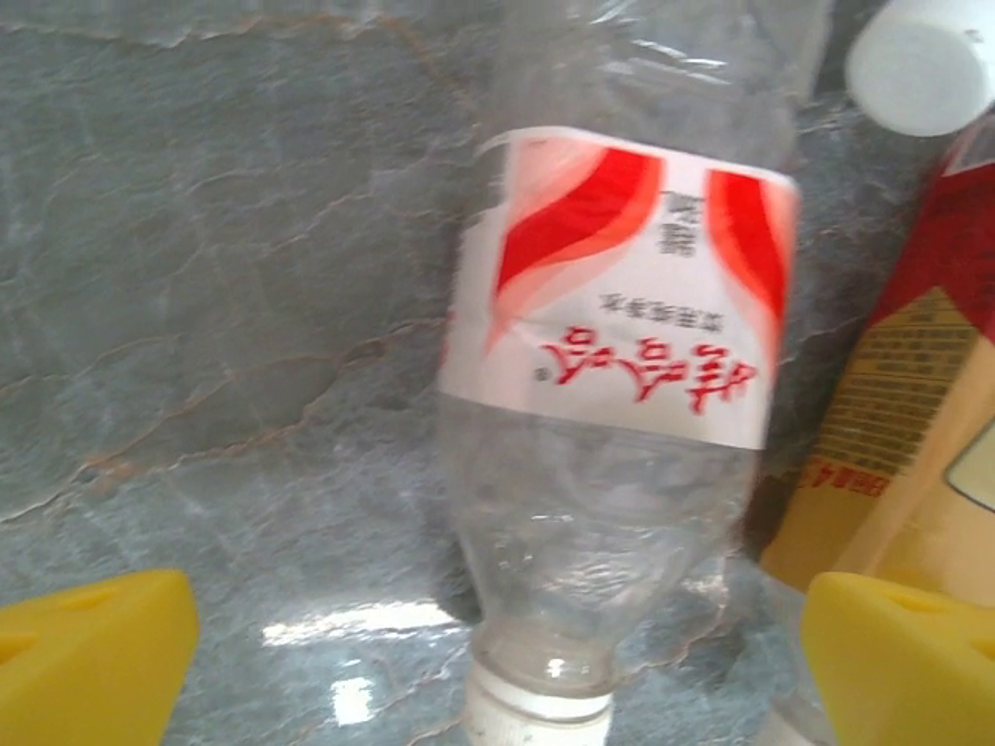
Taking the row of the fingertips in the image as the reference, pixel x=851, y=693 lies below it.
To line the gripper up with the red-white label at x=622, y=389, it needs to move 21 mm right.
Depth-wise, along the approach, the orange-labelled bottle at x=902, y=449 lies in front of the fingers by 46 mm.
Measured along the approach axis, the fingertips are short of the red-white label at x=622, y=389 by 22 mm.
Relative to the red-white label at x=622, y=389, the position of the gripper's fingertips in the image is lower.
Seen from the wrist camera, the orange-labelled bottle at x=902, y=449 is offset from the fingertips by 90 mm right.
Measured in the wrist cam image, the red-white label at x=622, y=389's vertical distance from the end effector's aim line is 25 mm up.
